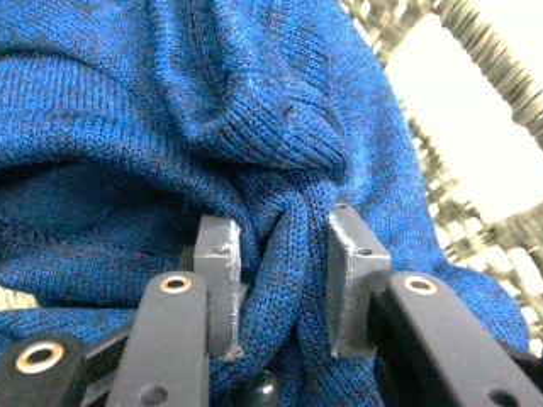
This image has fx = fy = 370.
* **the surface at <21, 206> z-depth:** 9 centimeters
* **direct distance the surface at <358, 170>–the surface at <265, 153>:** 4 centimeters
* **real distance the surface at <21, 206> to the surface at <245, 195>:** 6 centimeters
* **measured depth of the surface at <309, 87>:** 9 centimeters
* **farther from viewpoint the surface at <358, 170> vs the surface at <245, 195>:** the surface at <358, 170>
